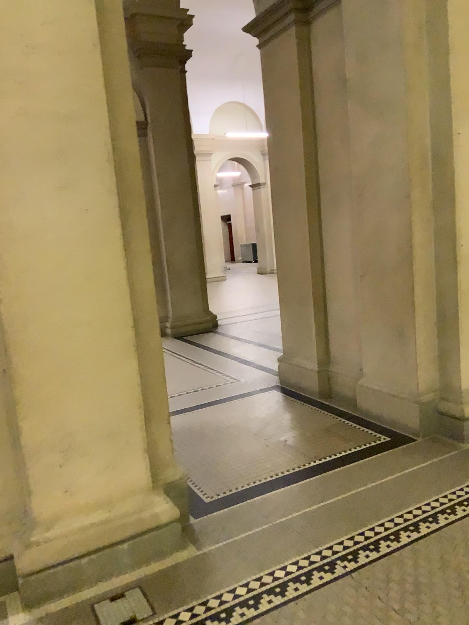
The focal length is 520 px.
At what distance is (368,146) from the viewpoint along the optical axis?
11.6 ft

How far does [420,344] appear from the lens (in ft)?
11.3

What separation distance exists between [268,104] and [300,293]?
5.44ft

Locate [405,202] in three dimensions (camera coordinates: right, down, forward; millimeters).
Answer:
(1114, -667, 3357)

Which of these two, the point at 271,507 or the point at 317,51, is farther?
the point at 317,51

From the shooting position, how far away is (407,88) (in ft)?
10.5

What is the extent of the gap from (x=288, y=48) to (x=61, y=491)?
144 inches

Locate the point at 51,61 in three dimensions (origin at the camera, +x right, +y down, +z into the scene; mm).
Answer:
(-730, -981, 2078)

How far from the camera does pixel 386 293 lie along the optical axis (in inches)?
141

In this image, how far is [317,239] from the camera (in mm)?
4309

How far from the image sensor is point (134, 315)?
233cm

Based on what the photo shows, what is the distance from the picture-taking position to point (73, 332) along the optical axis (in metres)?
2.21

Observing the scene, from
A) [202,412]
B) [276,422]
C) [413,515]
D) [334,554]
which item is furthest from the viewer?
[202,412]

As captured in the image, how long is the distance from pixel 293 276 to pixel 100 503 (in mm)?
2636

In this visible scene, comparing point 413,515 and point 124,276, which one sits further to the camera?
point 413,515

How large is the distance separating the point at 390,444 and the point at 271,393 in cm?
145

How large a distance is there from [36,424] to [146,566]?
2.63 ft

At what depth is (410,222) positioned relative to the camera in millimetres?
3365

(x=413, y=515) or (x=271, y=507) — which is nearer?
(x=413, y=515)

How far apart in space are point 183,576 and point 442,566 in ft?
3.54

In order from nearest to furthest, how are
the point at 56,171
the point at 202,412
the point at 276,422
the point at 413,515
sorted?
the point at 56,171 < the point at 413,515 < the point at 276,422 < the point at 202,412

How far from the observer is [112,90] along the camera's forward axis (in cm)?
232

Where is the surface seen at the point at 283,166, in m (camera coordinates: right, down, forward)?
(0.43, -1.19, 4.43)
